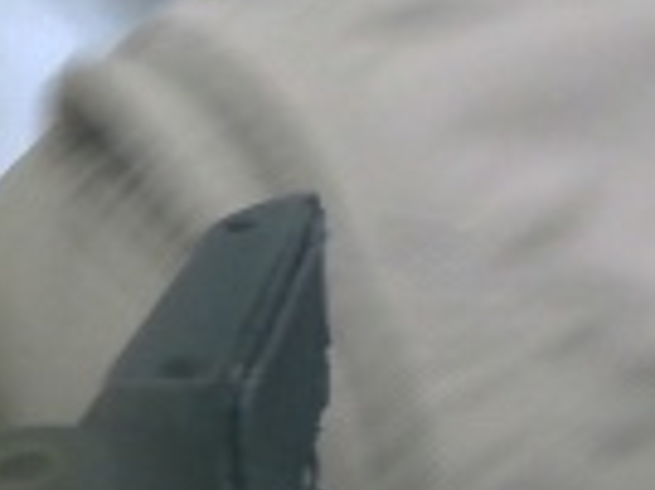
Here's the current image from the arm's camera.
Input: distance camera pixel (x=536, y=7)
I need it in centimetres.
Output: about 19 cm
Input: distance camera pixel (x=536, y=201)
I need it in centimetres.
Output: about 17 cm
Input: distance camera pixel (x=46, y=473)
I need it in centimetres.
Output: about 7 cm
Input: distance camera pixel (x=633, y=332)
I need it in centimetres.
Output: about 16 cm
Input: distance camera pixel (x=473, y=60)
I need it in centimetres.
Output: about 19 cm
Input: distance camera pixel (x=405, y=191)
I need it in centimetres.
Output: about 18 cm
